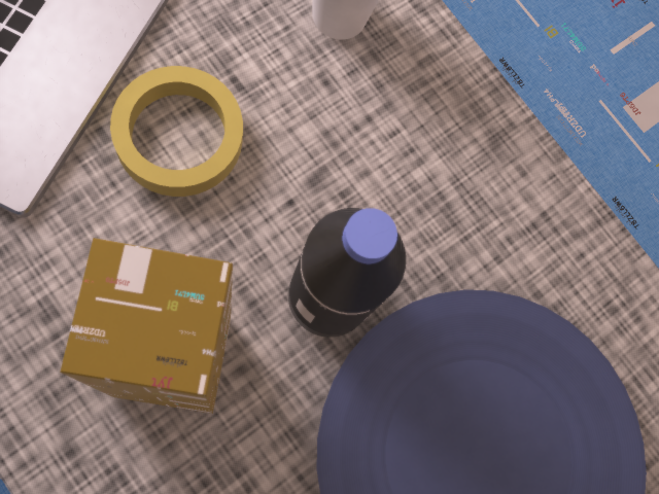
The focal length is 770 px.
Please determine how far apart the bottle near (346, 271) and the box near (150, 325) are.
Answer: 12.3 cm
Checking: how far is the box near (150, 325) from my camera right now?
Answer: 40.7 cm
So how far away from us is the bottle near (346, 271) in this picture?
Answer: 46.7 cm
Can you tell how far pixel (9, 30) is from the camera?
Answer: 63.5 cm
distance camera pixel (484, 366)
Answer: 62.3 cm
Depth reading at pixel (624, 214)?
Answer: 141.8 cm
